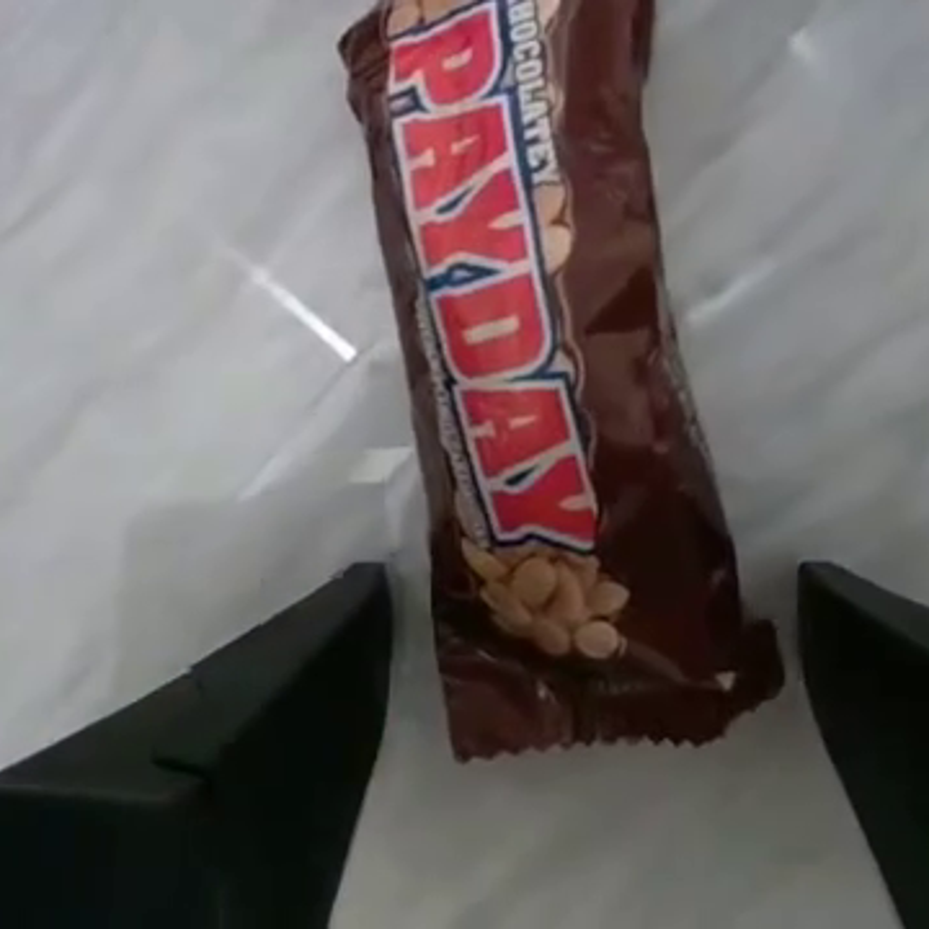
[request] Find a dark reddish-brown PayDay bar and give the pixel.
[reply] (548, 388)
